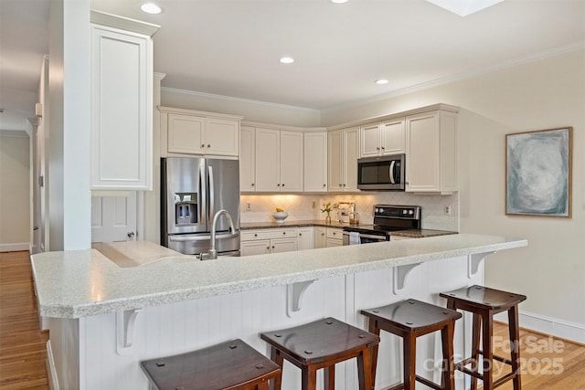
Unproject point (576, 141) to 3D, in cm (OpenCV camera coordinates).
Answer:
(250, -47, 342)

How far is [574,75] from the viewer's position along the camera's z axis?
11.3 ft

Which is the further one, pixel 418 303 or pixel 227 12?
pixel 227 12

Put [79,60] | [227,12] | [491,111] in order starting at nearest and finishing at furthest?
[79,60]
[227,12]
[491,111]

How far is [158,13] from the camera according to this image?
9.24 feet

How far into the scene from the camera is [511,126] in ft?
12.8

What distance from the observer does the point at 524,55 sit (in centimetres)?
370

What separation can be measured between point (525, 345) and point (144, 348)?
10.9 ft

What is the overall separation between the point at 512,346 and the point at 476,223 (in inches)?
78.9

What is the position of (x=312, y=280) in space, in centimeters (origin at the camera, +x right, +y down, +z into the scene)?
(8, 36, 162)

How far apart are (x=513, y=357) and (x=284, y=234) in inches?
131

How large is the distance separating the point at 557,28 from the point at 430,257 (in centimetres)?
247

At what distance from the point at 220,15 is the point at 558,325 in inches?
156

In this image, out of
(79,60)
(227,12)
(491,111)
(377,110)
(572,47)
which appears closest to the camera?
(79,60)

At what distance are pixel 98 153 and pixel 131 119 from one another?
288 mm

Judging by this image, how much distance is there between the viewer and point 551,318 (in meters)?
3.62

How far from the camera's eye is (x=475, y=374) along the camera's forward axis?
89.0 inches

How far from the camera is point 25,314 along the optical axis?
4.27 metres

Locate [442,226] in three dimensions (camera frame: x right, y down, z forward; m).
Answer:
(1.74, 0.37, 4.49)

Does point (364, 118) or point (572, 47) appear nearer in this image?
point (572, 47)

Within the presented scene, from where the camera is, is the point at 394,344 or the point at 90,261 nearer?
the point at 90,261

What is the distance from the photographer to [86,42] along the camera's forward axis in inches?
83.2

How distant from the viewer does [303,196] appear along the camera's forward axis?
6203 mm
